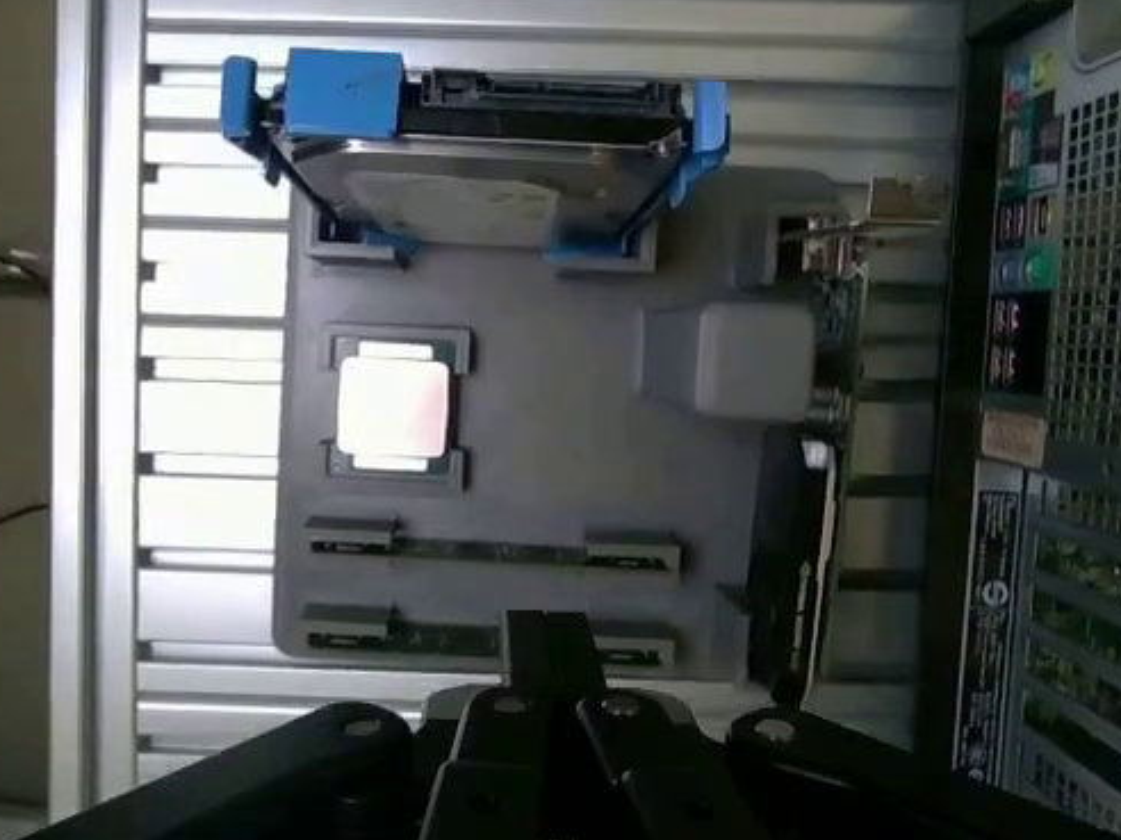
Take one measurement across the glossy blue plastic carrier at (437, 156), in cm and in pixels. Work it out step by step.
Actual span ~ 11.5 cm
Endpoints: (227, 137), (696, 180)
Span in pixels = sqrt((696 - 227)**2 + (180 - 137)**2) = 471 px
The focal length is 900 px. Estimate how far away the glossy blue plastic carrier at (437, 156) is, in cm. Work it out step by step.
Distance = focal length * actual span / span in pixels = 900 * 11.5 / 471 = 22.0 cm
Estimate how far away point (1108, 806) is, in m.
0.290
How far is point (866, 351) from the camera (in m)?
0.364
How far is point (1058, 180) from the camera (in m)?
0.301
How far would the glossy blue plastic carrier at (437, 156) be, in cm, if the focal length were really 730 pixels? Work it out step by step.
Distance = focal length * actual span / span in pixels = 730 * 11.5 / 471 = 17.8 cm
